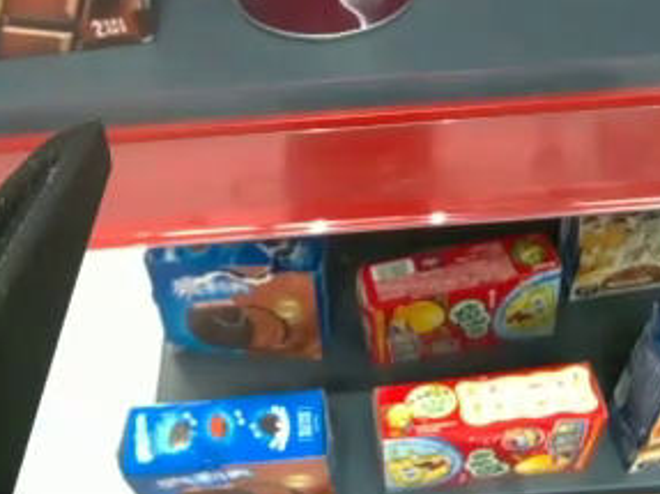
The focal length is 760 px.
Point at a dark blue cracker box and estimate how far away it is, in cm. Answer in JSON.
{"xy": [226, 456], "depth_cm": 49.3}
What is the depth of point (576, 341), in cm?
63.5
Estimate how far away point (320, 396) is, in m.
0.513
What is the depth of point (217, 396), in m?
0.623
